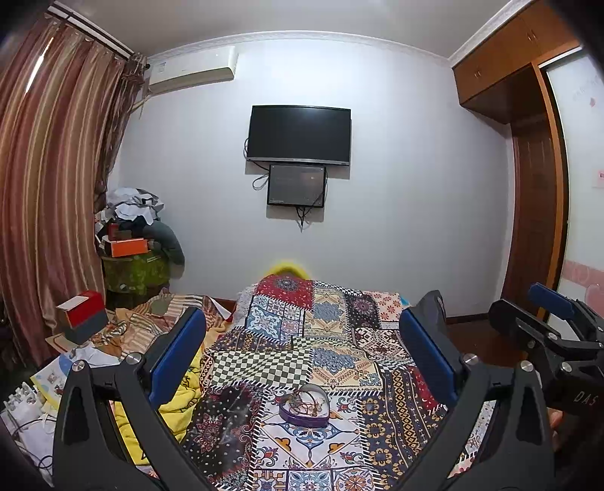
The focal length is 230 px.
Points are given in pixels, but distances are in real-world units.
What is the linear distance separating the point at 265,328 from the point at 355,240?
1120 mm

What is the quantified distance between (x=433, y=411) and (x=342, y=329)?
0.516m

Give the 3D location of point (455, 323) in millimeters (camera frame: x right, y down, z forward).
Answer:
(1469, 774, 1784)

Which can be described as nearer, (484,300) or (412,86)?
(412,86)

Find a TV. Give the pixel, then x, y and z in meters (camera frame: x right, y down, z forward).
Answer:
(299, 134), at (-0.023, -0.771, 1.521)

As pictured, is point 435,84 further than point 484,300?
No

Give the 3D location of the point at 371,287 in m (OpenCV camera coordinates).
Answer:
(0.538, 0.346, 1.760)

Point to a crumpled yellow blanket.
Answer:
[181,393]

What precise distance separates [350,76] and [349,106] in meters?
0.300

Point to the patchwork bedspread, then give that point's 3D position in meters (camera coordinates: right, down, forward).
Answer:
(339, 362), at (0.092, 0.298, 0.520)

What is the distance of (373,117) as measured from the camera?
1549 millimetres

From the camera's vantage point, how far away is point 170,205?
1681 mm

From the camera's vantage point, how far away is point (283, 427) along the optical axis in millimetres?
329

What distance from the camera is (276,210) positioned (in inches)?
66.17

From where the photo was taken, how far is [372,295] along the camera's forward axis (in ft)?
3.496

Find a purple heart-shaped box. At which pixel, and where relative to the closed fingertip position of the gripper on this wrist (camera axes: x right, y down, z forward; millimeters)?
(305, 406), offset (4, 284, 242)

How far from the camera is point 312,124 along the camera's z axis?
1.508 meters

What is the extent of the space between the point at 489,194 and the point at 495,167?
307mm

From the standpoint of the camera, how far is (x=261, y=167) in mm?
1633

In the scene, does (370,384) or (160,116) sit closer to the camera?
(370,384)

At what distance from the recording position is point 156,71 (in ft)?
4.464
